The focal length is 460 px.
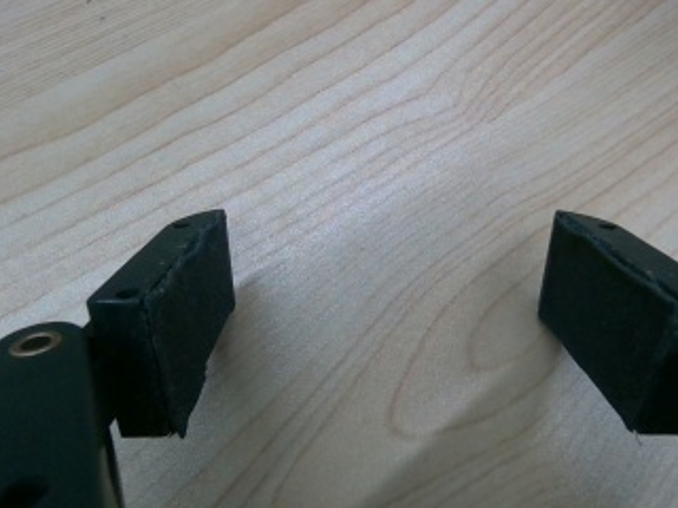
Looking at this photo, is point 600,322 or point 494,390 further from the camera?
point 494,390

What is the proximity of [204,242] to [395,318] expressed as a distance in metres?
0.046

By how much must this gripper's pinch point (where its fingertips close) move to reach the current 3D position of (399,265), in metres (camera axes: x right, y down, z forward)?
(0.005, 0.007, 0.004)

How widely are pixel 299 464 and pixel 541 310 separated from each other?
63mm

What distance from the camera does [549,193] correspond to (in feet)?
0.388

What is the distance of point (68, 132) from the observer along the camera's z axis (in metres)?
0.129

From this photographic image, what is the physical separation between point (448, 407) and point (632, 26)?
13.5cm

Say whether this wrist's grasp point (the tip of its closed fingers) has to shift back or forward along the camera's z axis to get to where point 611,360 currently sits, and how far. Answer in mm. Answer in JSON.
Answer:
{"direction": "back", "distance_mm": 32}

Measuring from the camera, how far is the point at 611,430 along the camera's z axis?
0.311 ft

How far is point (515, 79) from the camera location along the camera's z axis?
134mm

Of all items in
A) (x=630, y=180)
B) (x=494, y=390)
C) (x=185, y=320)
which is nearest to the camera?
(x=185, y=320)

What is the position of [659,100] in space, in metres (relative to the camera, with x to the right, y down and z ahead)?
(0.094, -0.045, 0.130)

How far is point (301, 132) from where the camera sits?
0.128m

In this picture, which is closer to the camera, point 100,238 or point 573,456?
point 573,456

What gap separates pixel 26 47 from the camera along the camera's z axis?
0.468 feet

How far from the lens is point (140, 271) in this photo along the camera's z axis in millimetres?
72

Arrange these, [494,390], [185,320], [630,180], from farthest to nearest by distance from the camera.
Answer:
[630,180]
[494,390]
[185,320]

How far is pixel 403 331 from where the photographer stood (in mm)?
105

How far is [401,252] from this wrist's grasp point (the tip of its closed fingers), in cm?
0.9

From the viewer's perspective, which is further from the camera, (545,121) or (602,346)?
(545,121)

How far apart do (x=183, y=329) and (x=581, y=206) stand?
100 millimetres

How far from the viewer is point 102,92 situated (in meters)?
0.135

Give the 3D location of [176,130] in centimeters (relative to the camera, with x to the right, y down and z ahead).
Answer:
(-4.5, -3.4, 12.9)

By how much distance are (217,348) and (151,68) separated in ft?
0.289

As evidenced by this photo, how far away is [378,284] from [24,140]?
104 mm

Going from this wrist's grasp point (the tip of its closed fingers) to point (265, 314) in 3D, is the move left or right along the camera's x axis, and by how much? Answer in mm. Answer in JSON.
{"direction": "left", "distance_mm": 26}

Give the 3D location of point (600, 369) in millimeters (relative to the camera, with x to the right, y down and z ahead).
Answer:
(46, 20, 78)
